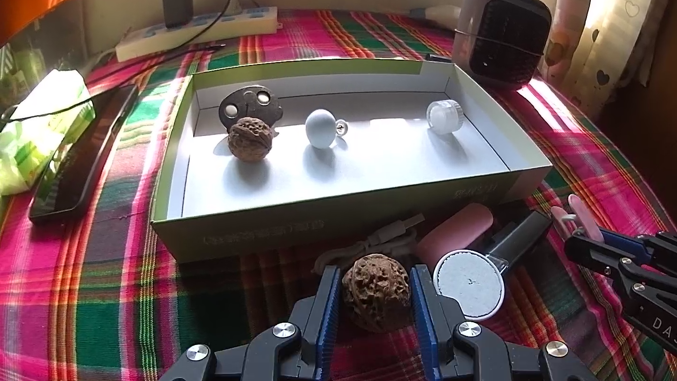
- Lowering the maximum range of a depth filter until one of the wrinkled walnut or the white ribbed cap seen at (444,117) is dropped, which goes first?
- the white ribbed cap
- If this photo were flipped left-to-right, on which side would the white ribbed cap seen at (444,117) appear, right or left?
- left
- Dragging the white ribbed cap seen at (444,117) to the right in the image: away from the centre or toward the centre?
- away from the centre
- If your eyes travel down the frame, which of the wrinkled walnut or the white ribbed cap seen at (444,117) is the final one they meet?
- the wrinkled walnut
